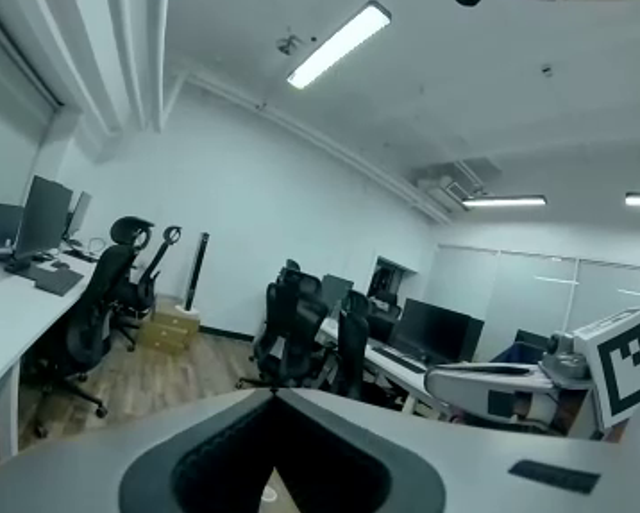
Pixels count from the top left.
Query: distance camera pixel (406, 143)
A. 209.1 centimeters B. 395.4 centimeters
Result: B
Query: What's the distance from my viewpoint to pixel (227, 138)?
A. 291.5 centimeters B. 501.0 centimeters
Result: A
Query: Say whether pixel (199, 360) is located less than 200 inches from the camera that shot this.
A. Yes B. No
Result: A
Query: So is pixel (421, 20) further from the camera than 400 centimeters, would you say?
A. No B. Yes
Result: A
